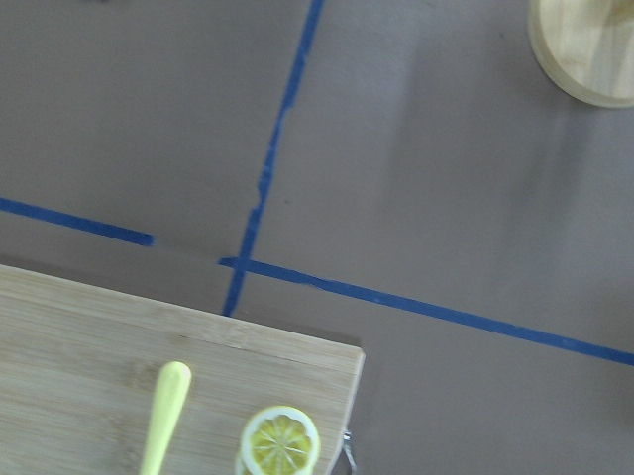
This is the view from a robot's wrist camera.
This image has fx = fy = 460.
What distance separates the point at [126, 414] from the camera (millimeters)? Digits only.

344

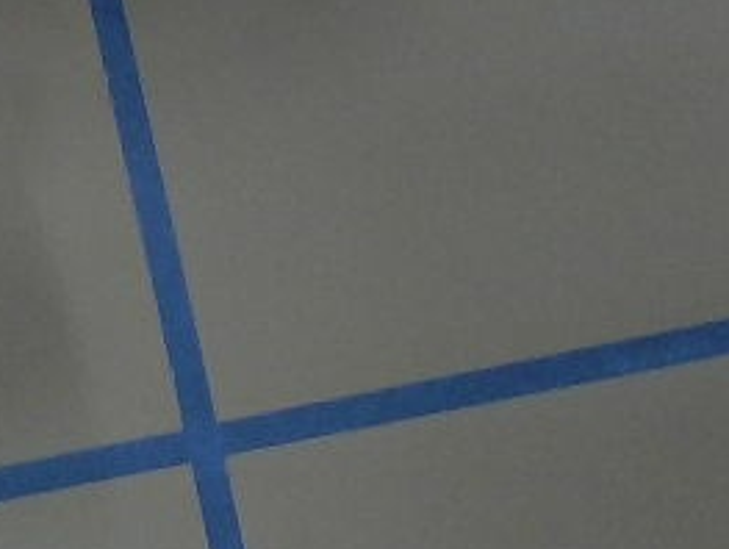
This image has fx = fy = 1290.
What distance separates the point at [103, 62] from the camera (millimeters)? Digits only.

368

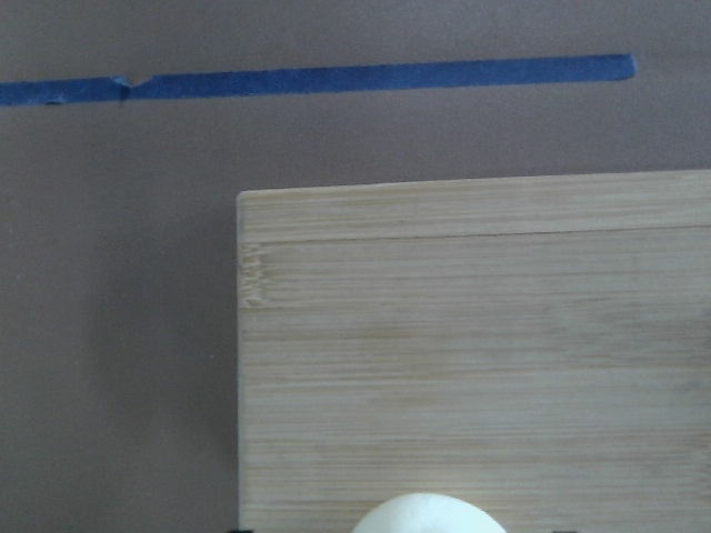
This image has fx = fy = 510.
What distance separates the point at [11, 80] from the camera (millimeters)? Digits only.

208

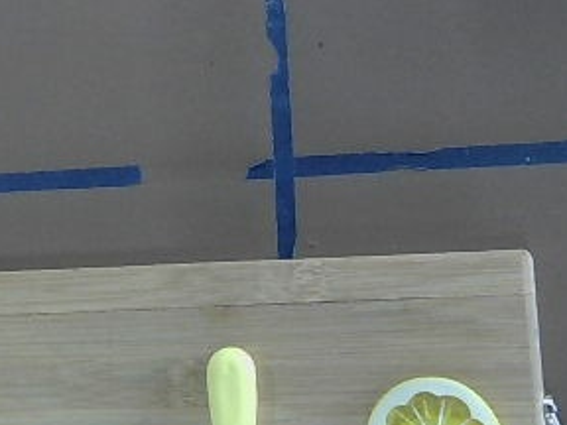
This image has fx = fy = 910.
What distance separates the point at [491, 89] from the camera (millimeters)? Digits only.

408

